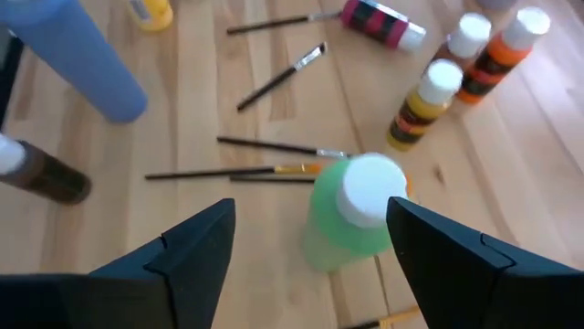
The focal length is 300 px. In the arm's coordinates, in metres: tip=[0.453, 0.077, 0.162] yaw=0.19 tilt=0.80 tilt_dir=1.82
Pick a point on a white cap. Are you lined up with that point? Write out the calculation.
White cap: at (351, 212)
Going straight down, the gripper lands at: (317, 235)
Gap right in the picture ≈ 0.014 m
Gap up in the picture ≈ 0.003 m
Picture right, in the arm's axes = (cos(yaw), sin(yaw)) = (cos(0.19), sin(0.19)) = (0.982, 0.189)
Picture up, in the arm's axes = (-sin(yaw), cos(yaw)) = (-0.189, 0.982)
Move = gap right × picture right + gap up × picture up = 0.014 × (0.982, 0.189) + 0.003 × (-0.189, 0.982) = (0.013, 0.006) m
New position = tip + move = (0.453, 0.077) + (0.013, 0.006) = (0.466, 0.083) m
Length of the move = √(0.013² + 0.006²) = 0.014 m
Lined up (within 0.02 m)? 0.014 < 0.02, so yes
